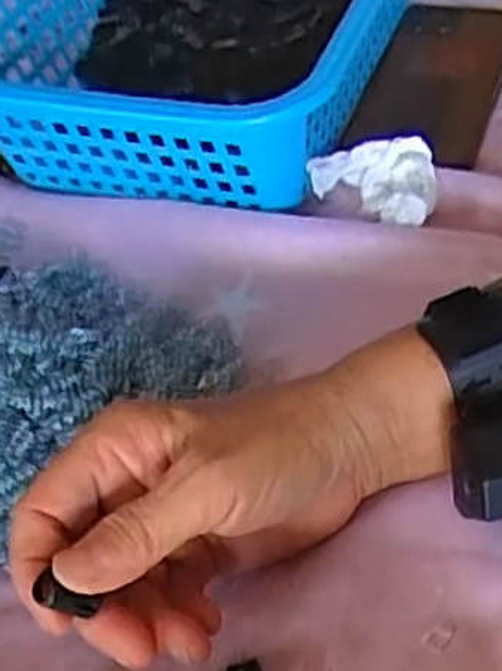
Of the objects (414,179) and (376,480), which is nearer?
(376,480)

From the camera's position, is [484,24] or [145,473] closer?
[145,473]

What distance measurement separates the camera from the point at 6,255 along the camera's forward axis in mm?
486

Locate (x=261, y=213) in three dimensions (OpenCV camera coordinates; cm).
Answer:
(0.7, -5.8, 46.0)

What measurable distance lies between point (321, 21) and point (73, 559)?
1.320 ft

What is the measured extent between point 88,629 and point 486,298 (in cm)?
18.5

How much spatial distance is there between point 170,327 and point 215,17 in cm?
22.6

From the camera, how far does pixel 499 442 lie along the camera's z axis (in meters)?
0.287

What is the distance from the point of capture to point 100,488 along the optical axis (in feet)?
0.964

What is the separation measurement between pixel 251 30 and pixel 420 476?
1.053 ft

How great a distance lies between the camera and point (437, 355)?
0.313 m

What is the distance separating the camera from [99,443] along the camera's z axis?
297mm

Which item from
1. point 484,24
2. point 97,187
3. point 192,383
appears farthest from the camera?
point 484,24

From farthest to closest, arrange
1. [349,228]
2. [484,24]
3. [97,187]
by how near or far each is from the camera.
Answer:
[484,24] > [97,187] > [349,228]

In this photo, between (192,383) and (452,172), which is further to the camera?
(452,172)

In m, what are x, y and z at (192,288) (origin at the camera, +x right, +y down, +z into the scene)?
(-0.027, -0.021, 0.448)

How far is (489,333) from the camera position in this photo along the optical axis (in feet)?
1.026

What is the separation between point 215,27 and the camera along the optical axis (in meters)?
0.557

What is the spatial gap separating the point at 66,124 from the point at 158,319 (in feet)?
0.348

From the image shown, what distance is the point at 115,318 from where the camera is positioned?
0.430 metres

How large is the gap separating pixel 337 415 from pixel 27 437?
0.139 metres

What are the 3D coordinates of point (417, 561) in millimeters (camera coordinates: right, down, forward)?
(62, 84, 310)

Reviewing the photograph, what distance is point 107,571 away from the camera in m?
0.267
